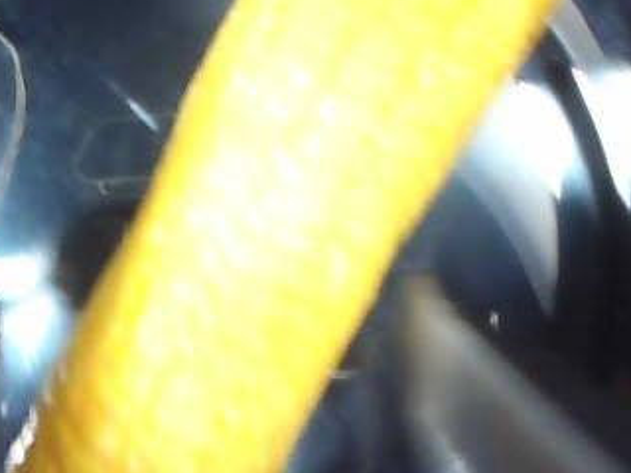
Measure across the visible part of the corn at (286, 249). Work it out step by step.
Actual size ~ 3.2 cm
Edge pixels: (155, 174), (374, 300)
Apparent size = sqrt((374 - 155)**2 + (300 - 174)**2) = 253 px
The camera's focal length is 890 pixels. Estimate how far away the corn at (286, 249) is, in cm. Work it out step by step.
Distance = focal length * actual size / apparent size = 890 * 3.2 / 253 = 11.3 cm
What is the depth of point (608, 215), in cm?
15.2
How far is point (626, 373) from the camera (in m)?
0.149
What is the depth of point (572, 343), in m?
0.152
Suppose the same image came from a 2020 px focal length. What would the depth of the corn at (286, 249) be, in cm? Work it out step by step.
Distance = focal length * actual size / apparent size = 2020 * 3.2 / 253 = 25.5 cm
